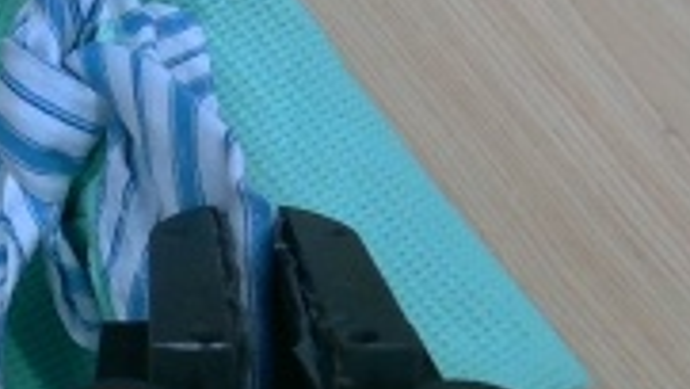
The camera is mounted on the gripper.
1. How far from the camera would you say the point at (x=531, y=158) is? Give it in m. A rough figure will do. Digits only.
0.22
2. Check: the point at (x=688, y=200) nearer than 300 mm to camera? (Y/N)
Y
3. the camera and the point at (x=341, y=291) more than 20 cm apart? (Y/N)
N
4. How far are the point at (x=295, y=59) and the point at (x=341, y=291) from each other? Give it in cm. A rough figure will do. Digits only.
11
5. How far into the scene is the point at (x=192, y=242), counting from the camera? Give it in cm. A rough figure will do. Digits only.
8
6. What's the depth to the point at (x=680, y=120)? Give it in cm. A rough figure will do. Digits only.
24
